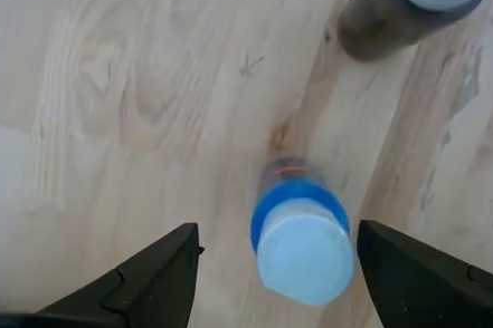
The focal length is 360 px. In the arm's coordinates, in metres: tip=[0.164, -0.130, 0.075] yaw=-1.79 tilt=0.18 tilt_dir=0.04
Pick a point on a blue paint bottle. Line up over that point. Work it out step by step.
Blue paint bottle: at (301, 243)
Where the gripper would land: (275, 233)
Error right in the picture ≈ 0.006 m
Error up in the picture ≈ 0.003 m
Picture right, in the arm's axes = (cos(yaw), sin(yaw)) = (cos(-1.79), sin(-1.79)) = (-0.217, -0.976)
Picture up, in the arm's axes = (-sin(yaw), cos(yaw)) = (0.976, -0.217)
Move = error right · picture right + error up · picture up = 0.006 · (-0.217, -0.976) + 0.003 · (0.976, -0.217) = (0.002, -0.007) m
Goal = tip + move = (0.164, -0.130) + (0.002, -0.007) = (0.166, -0.137) m
Length of the move = √(0.002² + (-0.007)²) = 0.007 m
Lined up before the move (within 0.02 m)? 0.007 < 0.02, so yes
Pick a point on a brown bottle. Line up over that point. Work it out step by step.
Brown bottle: at (407, 10)
Where the gripper would land: (275, 233)
Error right in the picture ≈ 0.040 m
Error up in the picture ≈ 0.066 m
Picture right, in the arm's axes = (cos(yaw), sin(yaw)) = (cos(-1.79), sin(-1.79)) = (-0.217, -0.976)
Picture up, in the arm's axes = (-sin(yaw), cos(yaw)) = (0.976, -0.217)
Move = error right · picture right + error up · picture up = 0.040 · (-0.217, -0.976) + 0.066 · (0.976, -0.217) = (0.056, -0.053) m
Goal = tip + move = (0.164, -0.130) + (0.056, -0.053) = (0.220, -0.183) m
Length of the move = √(0.056² + (-0.053)²) = 0.077 m
Lined up before the move (within 0.02 m)? 0.077 ≥ 0.02, so no
